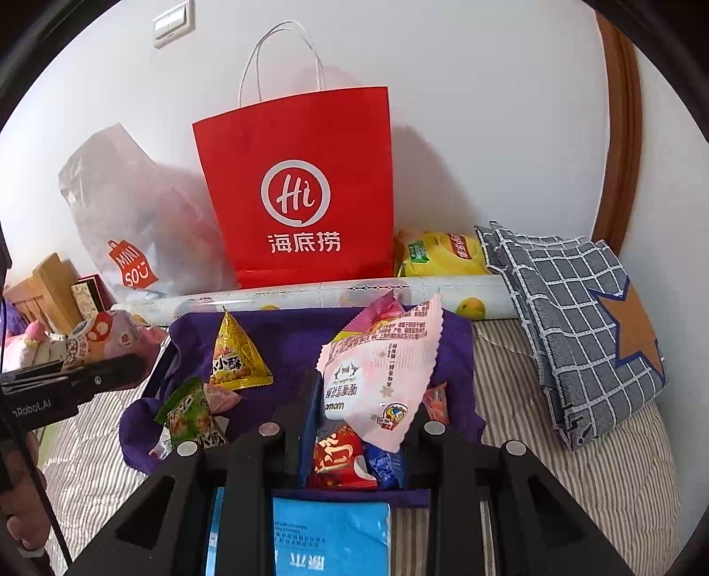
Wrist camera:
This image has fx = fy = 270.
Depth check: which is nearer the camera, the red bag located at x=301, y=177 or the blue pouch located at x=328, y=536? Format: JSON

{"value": "blue pouch"}

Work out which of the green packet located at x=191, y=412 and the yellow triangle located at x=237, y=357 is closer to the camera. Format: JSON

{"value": "green packet"}

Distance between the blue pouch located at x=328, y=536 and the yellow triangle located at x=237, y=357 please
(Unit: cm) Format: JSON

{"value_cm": 19.7}

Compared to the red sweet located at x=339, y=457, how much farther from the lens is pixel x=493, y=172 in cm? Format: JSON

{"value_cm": 17.2}

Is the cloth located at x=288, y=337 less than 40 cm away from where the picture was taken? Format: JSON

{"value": true}

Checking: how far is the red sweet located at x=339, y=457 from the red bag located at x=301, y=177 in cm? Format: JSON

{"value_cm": 27.9}

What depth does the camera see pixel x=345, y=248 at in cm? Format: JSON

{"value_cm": 33.2}

